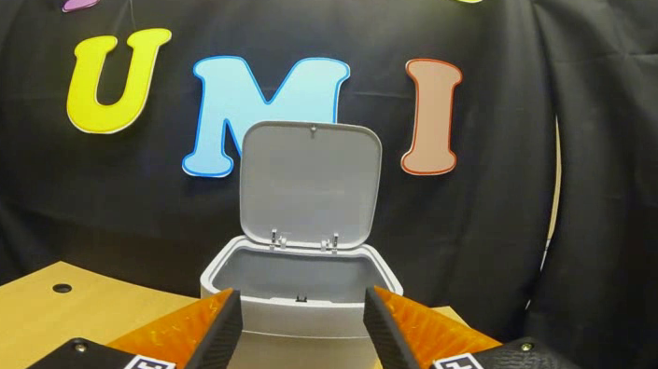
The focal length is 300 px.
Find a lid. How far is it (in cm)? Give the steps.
Location: (310, 160)
Edge pixels: (240, 181), (377, 188)
Apparent span = sqrt((377 - 240)^2 + (188 - 181)^2) = 137 px
True span: about 19.2 cm
Distance = focal length * true span / apparent span = 300 * 19.2 / 137 = 42.0 cm
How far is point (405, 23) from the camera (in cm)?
60.7
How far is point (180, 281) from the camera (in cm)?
64.7
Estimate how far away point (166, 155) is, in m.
0.608
